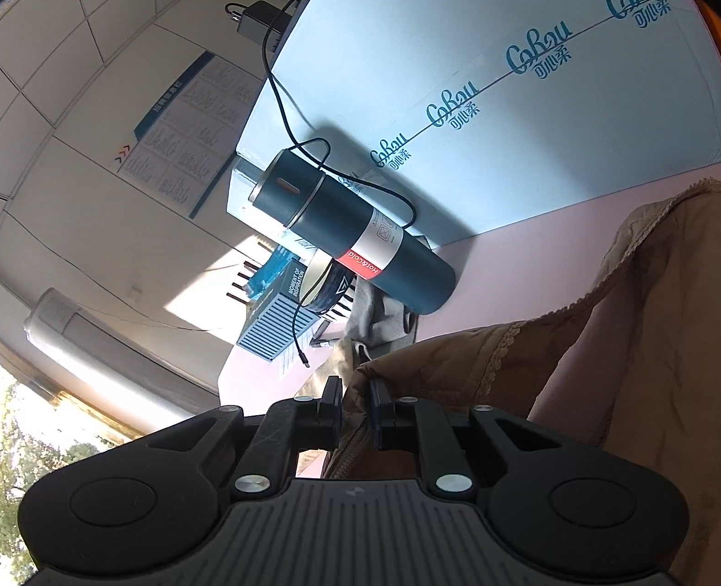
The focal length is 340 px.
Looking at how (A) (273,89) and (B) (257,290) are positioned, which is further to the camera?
(B) (257,290)

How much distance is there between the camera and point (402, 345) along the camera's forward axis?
15.02 inches

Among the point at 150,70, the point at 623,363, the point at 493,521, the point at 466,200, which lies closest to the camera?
the point at 493,521

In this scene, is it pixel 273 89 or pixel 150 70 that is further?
pixel 150 70

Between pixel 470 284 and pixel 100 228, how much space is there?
2.393m

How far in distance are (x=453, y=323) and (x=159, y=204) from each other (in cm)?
227.7

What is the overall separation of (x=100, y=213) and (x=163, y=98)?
3.136 ft

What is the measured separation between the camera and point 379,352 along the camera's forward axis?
411 mm

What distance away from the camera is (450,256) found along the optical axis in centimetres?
39.7

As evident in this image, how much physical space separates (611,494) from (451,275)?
1.082 feet

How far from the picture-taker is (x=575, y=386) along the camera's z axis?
0.596 ft

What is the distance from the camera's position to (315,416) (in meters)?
0.096

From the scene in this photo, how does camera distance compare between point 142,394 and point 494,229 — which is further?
point 142,394

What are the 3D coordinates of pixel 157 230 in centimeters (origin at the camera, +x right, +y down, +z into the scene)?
(-134.9, -42.3, 198.3)

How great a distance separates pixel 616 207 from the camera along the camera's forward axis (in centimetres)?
22.0

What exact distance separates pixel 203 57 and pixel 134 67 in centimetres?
56.9

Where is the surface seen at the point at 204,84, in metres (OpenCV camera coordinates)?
(-1.158, -1.576, 2.041)

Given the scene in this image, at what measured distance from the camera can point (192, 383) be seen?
5.817 ft

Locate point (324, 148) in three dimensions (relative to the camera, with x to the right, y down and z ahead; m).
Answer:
(-0.035, -0.146, 0.324)

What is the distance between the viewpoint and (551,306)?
242 mm

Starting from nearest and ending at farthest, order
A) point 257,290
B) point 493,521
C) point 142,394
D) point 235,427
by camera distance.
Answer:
point 493,521 < point 235,427 < point 257,290 < point 142,394

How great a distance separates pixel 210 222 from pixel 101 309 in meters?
0.973

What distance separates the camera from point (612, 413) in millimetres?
151
